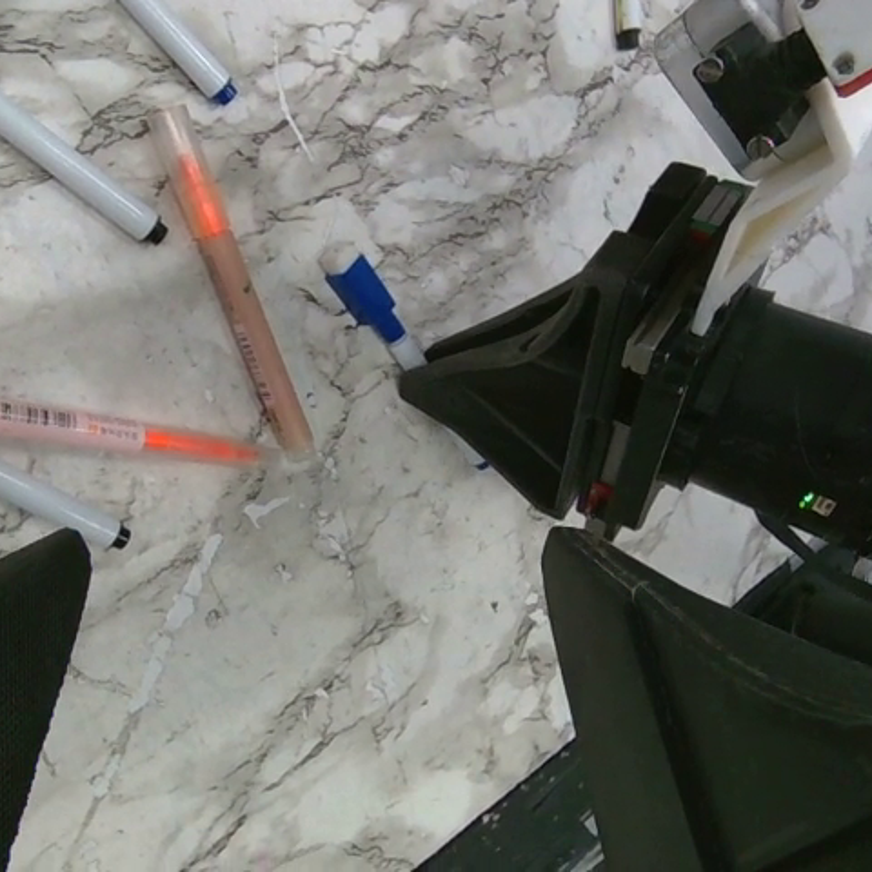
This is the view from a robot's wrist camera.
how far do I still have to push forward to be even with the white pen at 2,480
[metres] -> 0.051
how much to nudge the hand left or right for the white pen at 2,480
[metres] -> 0.089 to the left
